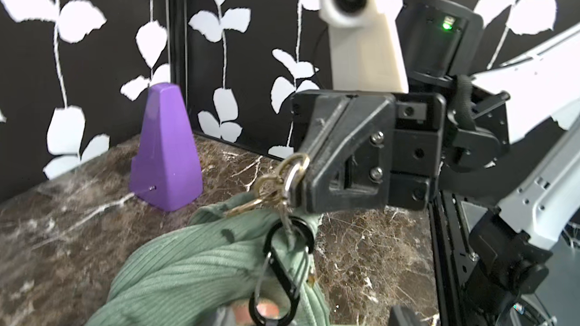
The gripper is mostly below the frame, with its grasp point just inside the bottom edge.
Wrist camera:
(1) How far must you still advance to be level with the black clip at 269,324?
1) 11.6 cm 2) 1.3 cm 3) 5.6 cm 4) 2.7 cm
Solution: 4
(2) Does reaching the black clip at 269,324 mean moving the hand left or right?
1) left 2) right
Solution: 1
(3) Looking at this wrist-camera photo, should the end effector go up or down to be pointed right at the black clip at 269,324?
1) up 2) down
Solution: 2
